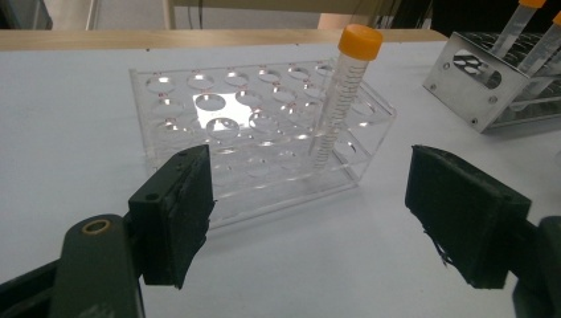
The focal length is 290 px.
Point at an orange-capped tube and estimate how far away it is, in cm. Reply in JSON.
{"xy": [361, 40], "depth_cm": 14.1}
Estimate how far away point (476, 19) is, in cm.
115.3
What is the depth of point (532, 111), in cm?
33.0
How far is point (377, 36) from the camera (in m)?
0.15
